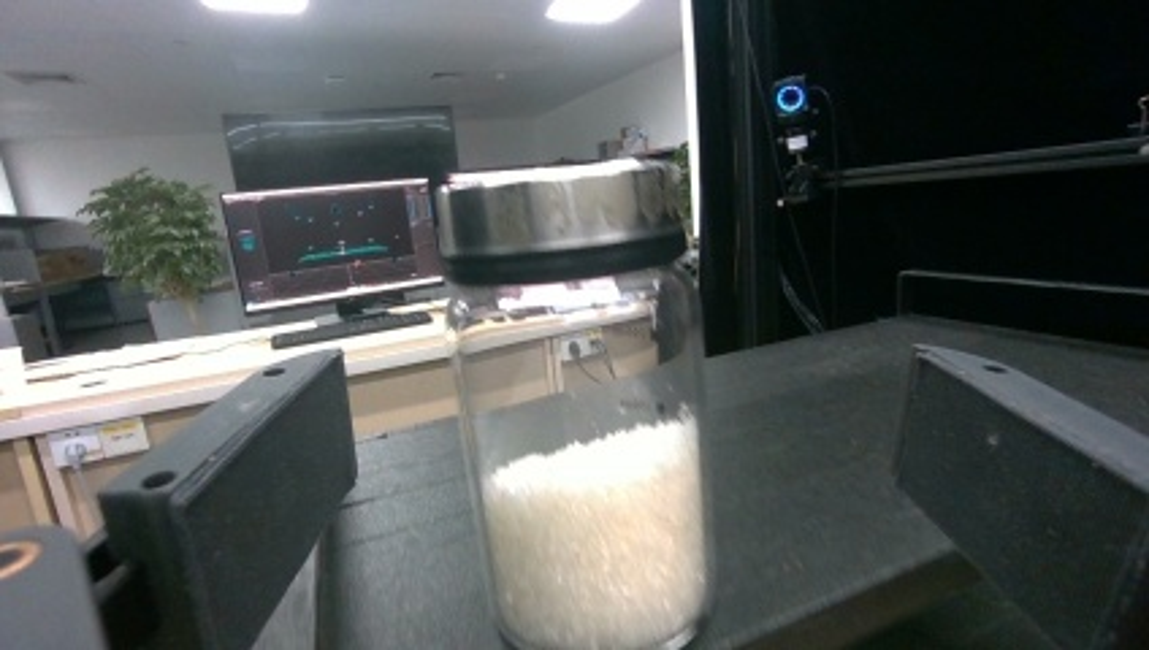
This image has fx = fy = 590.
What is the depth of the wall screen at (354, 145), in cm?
435.6
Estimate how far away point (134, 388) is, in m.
1.23
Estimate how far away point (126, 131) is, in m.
4.30
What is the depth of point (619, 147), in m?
4.77
